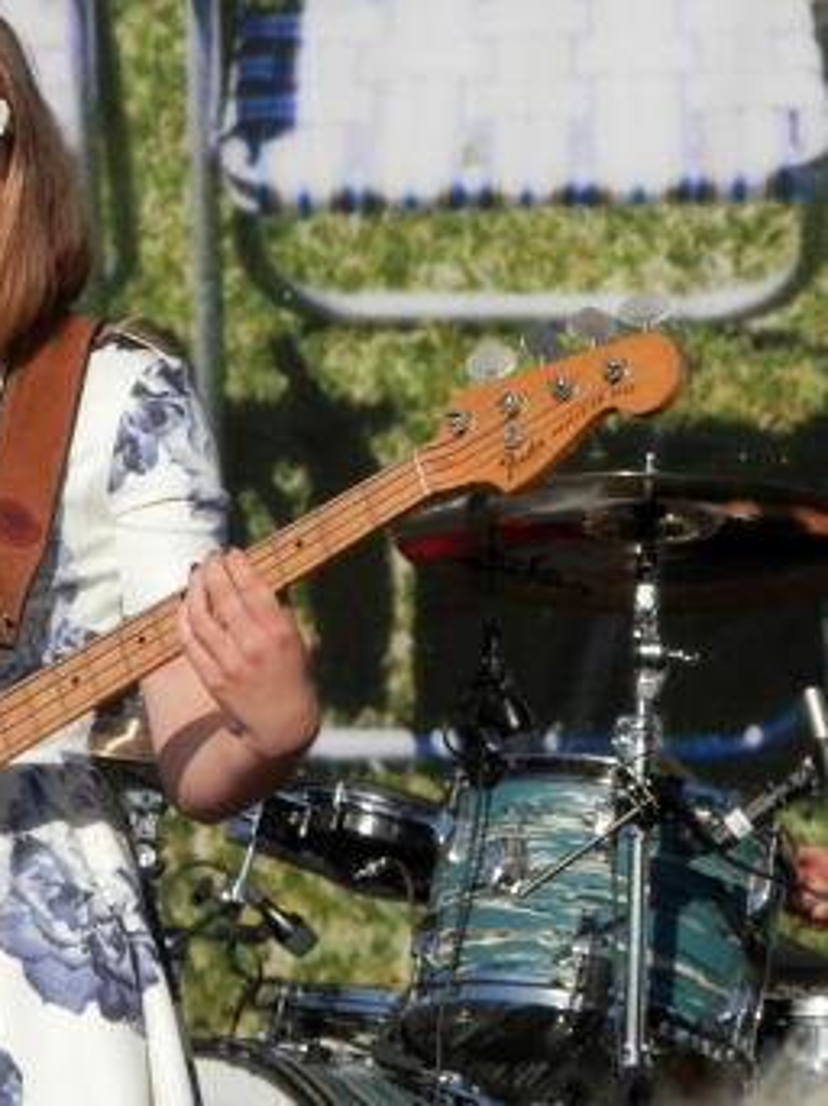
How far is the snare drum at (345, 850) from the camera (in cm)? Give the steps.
Opposite edges: (227, 824), (431, 884)
True size ≈ 32.8 cm
Apparent size = sqrt((431 - 227)^2 + (884 - 824)^2) = 213 px
Focal length ≈ 5910 px
Distance from the camera = focal length * true size / apparent size = 5910 * 32.8 / 213 = 910.1 cm
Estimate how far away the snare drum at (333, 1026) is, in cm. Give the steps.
Opposite edges: (268, 1020), (388, 1027)
True size ≈ 18.5 cm
Apparent size = sqrt((388 - 268)^2 + (1027 - 1020)^2) = 120 px
Distance from the camera = focal length * true size / apparent size = 5910 * 18.5 / 120 = 911.1 cm
